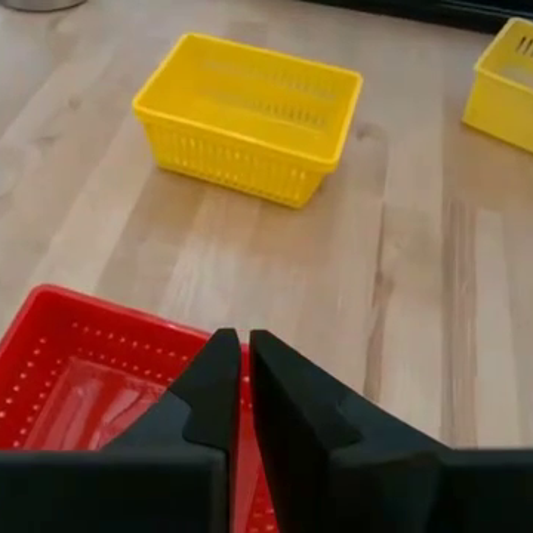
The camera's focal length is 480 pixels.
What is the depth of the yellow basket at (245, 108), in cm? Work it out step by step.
Actual size ≈ 11.8 cm
Edge pixels: (220, 183), (261, 49)
Size in pixels = sqrt((261 - 220)^2 + (183 - 49)^2) = 140 px
Depth = focal length * actual size / size in pixels = 480 * 11.8 / 140 = 40.5 cm
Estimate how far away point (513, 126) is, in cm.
41.6
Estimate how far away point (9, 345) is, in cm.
23.8
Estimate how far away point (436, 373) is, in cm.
30.4
